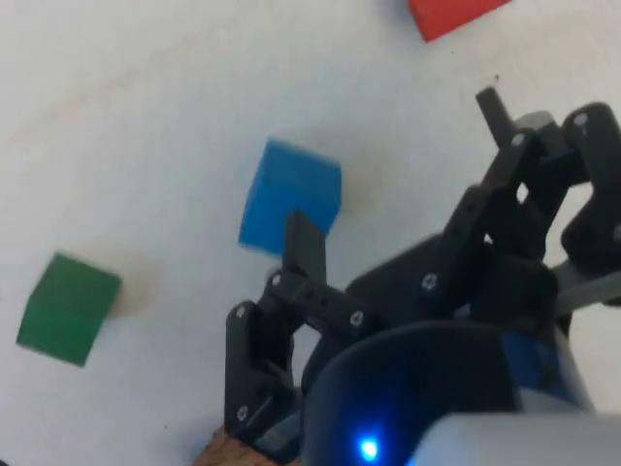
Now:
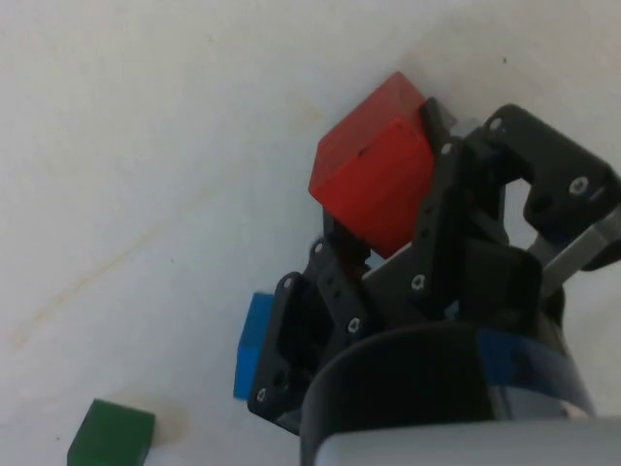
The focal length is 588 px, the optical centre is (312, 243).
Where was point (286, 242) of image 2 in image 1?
[318, 85]
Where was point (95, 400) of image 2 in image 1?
[57, 252]
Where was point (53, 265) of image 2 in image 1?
[52, 76]
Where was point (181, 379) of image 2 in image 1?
[163, 234]
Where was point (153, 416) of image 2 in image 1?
[120, 278]
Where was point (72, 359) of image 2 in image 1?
[43, 198]
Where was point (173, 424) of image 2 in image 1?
[139, 288]
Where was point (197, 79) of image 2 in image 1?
out of view
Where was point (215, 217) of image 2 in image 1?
[251, 45]
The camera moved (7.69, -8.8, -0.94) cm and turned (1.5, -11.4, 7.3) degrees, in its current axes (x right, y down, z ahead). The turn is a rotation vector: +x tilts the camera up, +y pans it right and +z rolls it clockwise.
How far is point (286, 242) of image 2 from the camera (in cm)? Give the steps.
Same point in image 1: (318, 85)
Lens distortion: small
Corrected for the turn = (318, 85) rotated by (-1.5, 11.4, -7.3) degrees = (416, 92)
Disparity in y = 92 - 242 = -150 px
Pixels from centre = 92 - 243 = -151 px
Depth = (focal length · move down - pixels from centre · move ahead) / disparity = (588 · (-8.8) - (-151) · (-0.94)) / (-150) = (-5174.4 - 141.94) / (-150) = -5316.34 / (-150) = 35.4 cm
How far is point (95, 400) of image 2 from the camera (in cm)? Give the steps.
Same point in image 1: (57, 252)
Lens distortion: small
Corrected for the turn = (57, 252) rotated by (-1.5, 11.4, -7.3) degrees = (190, 290)
Disparity in y = 290 - 400 = -110 px
Pixels from centre = 290 - 243 = 47 px
Depth = (focal length · move down - pixels from centre · move ahead) / disparity = (588 · (-8.8) - 47 · (-0.94)) / (-110) = (-5174.4 - (-44.18)) / (-110) = -5130.22 / (-110) = 46.6 cm
